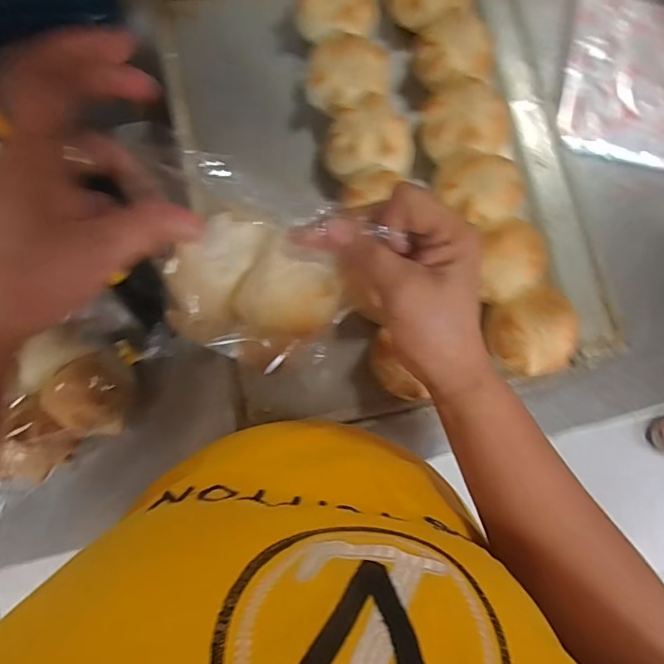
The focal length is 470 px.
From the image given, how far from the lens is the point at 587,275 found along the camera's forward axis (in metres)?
0.47

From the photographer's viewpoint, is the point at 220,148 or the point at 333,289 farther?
the point at 220,148

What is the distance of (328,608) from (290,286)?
17.4 cm

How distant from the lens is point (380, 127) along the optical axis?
0.43 metres

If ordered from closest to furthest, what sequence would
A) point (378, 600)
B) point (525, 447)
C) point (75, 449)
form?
point (378, 600) → point (525, 447) → point (75, 449)

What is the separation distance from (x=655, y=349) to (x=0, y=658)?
570 mm

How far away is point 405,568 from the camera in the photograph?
19.3 cm

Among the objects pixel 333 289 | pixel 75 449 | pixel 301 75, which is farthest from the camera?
pixel 301 75

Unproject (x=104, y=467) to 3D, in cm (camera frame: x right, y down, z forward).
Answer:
(-24.3, 14.5, 50.5)

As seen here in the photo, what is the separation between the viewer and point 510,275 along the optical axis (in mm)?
421

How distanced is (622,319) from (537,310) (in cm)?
12.6

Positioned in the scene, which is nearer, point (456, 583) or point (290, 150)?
point (456, 583)

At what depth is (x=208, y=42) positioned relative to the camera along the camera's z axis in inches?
18.56

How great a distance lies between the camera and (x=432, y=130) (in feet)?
1.42

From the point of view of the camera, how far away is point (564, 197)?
48.3 cm

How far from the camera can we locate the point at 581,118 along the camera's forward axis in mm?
513

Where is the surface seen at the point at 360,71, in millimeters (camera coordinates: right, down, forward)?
(26, -240, 437)

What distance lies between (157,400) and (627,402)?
19.77 inches

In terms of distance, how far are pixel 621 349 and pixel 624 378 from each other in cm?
3.9

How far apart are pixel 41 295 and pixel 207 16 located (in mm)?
394

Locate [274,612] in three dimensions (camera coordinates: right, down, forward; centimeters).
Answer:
(-2.1, 10.2, 17.3)

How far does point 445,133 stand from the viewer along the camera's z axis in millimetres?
430
